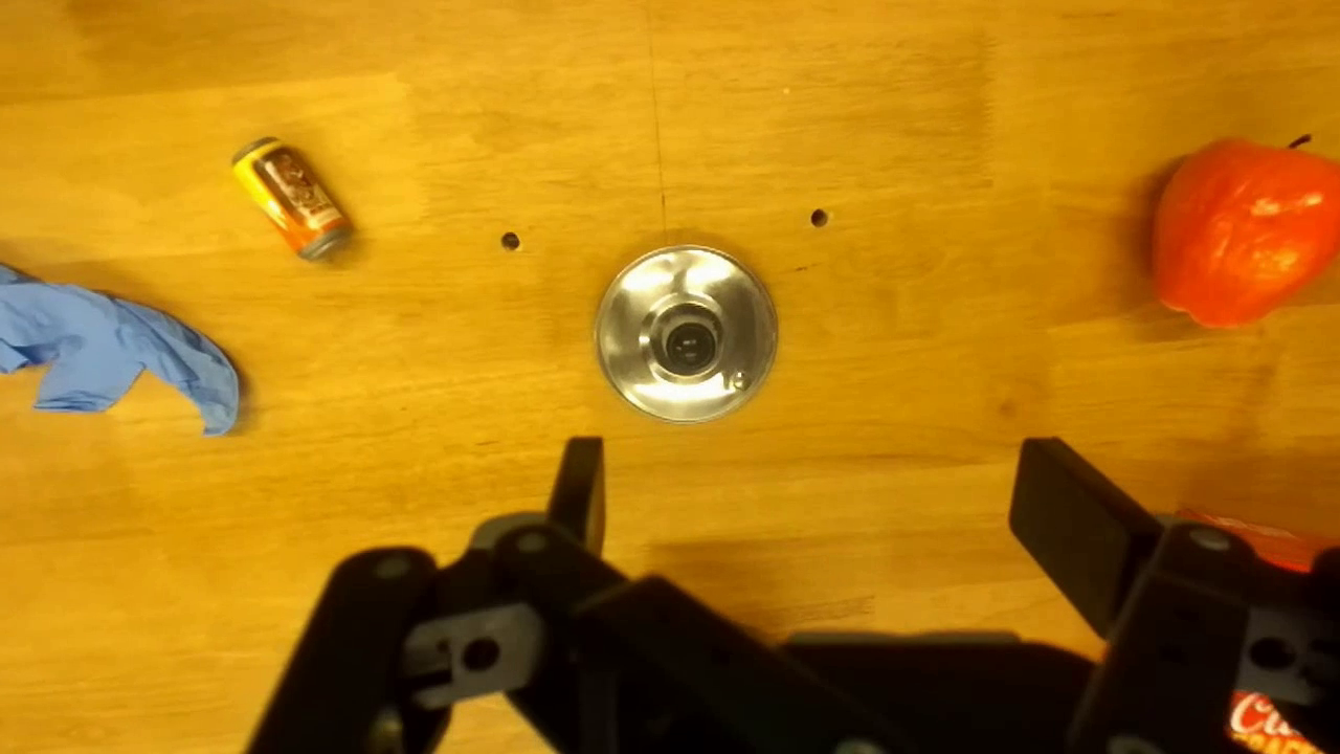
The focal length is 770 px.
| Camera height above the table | 40.2 cm |
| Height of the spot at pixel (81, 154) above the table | 0.0 cm |
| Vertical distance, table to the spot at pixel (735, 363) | 1.6 cm |
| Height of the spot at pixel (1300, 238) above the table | 7.0 cm |
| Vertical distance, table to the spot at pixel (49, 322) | 1.5 cm |
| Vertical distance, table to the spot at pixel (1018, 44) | 0.0 cm |
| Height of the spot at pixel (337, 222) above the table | 1.8 cm |
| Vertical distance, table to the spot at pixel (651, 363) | 1.6 cm |
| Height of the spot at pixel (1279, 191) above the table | 6.5 cm |
